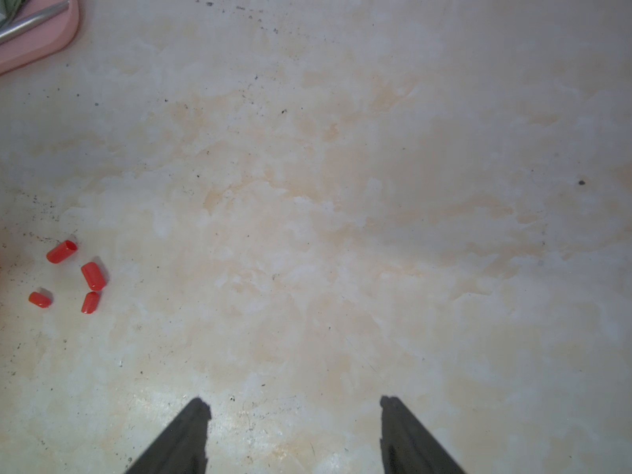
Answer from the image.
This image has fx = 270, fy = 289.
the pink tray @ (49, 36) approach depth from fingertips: 25.3 centimeters
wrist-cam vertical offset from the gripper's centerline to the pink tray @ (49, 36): 14.5 centimeters up
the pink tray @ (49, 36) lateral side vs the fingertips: left
